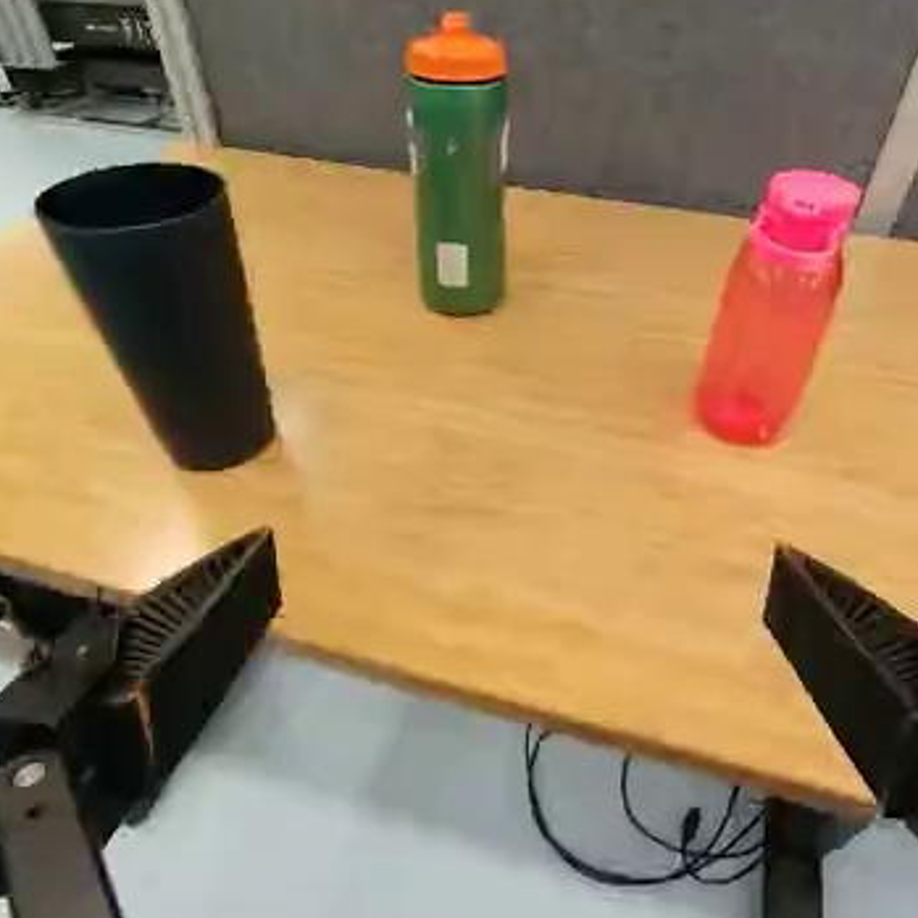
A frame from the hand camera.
Question: From the gripper camera's point of view, where exactly is the tapered black cup? Please answer with x, y, z in inches using the axes x right, y down, z forward.
Answer: (-7.1, -1.6, 13.5)

